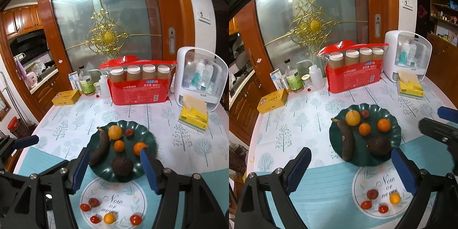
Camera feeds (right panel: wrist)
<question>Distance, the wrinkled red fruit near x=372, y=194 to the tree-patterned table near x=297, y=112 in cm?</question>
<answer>43.5</answer>
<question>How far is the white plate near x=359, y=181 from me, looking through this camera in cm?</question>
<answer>26.7</answer>
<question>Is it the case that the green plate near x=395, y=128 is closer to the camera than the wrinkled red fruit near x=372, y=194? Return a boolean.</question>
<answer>False</answer>
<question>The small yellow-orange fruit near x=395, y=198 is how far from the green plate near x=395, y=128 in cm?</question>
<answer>23.3</answer>
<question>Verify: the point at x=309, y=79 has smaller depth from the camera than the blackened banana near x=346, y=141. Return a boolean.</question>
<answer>False</answer>
